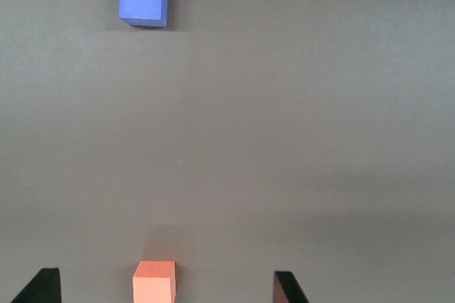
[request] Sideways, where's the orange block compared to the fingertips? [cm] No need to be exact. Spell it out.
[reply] left five centimetres
